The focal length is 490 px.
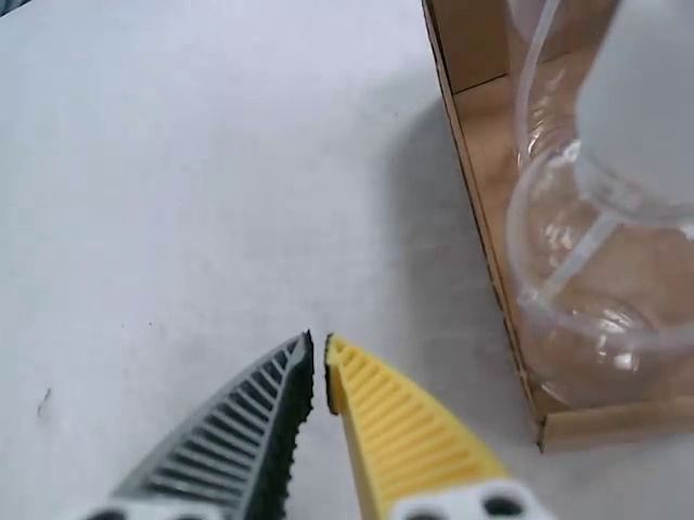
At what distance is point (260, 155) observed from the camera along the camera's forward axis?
0.24 meters

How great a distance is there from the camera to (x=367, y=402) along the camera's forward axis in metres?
0.11

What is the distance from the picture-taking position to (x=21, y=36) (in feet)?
1.20

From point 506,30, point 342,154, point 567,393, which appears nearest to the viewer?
point 567,393

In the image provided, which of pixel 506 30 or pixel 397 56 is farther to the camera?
pixel 397 56

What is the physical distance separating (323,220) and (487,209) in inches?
2.70

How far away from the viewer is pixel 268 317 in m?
0.20

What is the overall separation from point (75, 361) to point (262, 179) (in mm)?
119

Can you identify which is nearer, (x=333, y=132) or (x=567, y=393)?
(x=567, y=393)

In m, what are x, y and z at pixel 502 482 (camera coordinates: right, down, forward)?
(0.025, 0.036, 0.079)

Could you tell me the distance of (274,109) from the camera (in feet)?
0.82

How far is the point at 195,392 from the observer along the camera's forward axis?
19.8 cm

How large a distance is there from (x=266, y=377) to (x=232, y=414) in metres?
0.01

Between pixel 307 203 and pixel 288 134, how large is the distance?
0.04m

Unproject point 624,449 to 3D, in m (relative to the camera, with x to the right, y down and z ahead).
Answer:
(0.081, 0.056, 0.145)

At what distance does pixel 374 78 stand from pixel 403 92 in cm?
1.9

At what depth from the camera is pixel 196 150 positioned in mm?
255

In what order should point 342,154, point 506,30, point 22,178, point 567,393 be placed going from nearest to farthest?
point 567,393 < point 506,30 < point 342,154 < point 22,178

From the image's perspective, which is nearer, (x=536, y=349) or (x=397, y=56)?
(x=536, y=349)

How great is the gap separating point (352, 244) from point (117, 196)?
13.9cm

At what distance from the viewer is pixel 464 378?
167 mm

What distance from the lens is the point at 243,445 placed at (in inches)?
3.61

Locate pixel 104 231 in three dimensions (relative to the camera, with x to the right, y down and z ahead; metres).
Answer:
(-0.125, -0.015, 0.252)
